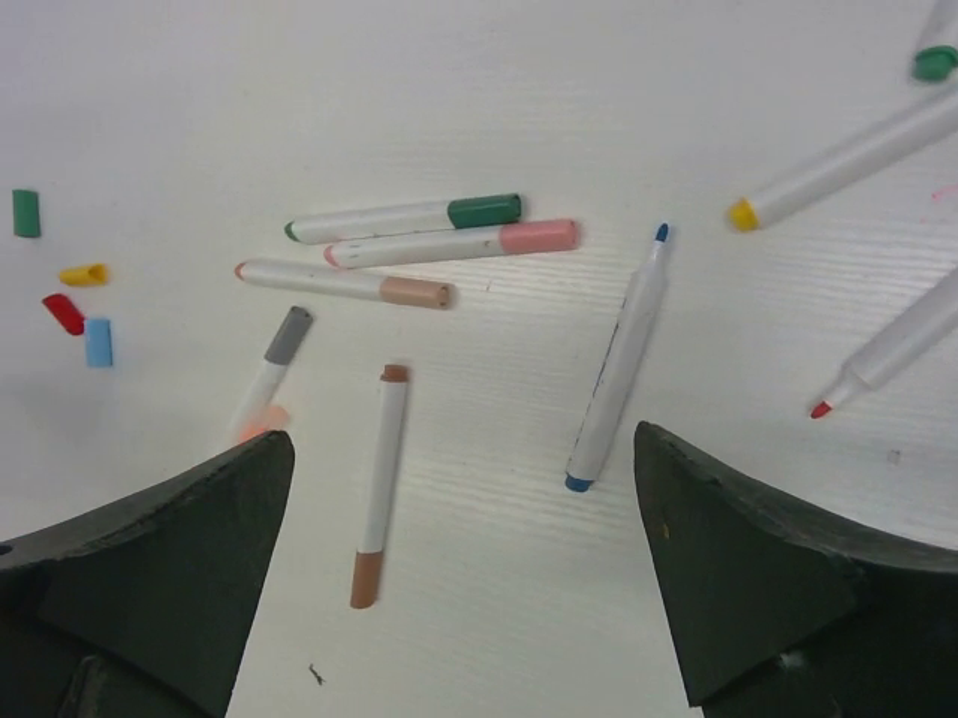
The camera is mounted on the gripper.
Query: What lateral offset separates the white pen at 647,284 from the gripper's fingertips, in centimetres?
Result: right by 7.1 centimetres
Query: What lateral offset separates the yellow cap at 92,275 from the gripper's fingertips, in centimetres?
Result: left by 23.4 centimetres
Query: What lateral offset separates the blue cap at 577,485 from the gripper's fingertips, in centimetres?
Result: right by 4.5 centimetres
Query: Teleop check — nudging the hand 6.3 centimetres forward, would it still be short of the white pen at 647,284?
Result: yes
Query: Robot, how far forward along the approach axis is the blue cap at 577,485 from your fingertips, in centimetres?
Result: about 3.8 centimetres
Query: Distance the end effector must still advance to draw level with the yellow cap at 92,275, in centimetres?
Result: about 19.3 centimetres
